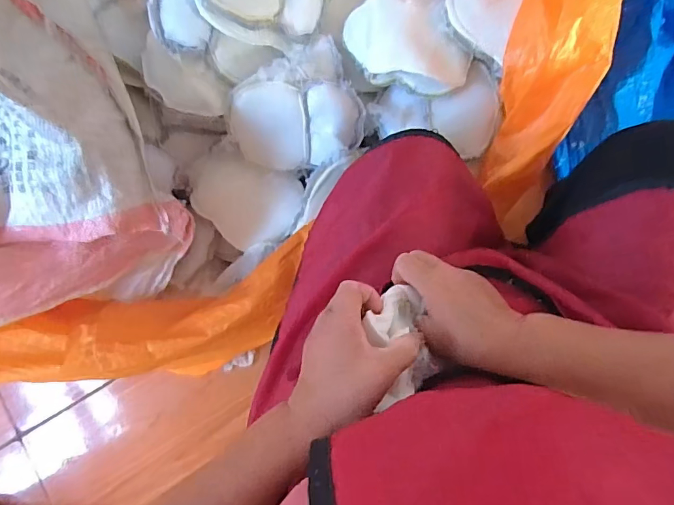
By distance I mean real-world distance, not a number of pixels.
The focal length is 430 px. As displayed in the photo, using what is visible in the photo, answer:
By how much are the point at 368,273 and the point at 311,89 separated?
26.6cm

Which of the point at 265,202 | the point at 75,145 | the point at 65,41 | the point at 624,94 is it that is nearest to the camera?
the point at 75,145

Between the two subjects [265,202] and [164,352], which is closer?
[164,352]

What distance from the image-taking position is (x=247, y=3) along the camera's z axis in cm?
51.9

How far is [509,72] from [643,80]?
1.141ft

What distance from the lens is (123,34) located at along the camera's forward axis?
1.886ft

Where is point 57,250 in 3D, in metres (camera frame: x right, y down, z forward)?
(-0.335, -0.002, 0.517)

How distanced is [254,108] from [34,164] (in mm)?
257

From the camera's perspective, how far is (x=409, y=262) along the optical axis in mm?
384

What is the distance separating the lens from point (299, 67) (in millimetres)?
553

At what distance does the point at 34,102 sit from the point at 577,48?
1.943 feet

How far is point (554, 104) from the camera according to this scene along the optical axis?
534mm

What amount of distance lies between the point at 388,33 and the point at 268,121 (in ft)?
0.62

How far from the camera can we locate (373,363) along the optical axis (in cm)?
31.4

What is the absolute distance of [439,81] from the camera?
539mm

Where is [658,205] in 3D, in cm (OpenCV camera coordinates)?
(29.1, -4.3, 39.0)

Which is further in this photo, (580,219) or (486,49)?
(486,49)

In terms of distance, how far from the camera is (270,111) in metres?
0.57

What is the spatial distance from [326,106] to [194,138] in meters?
0.22

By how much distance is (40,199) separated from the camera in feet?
1.52

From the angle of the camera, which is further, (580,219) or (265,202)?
(265,202)

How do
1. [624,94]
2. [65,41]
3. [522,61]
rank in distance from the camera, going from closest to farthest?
[65,41]
[522,61]
[624,94]

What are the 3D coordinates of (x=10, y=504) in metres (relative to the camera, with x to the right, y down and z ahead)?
(-0.626, 0.483, 0.823)
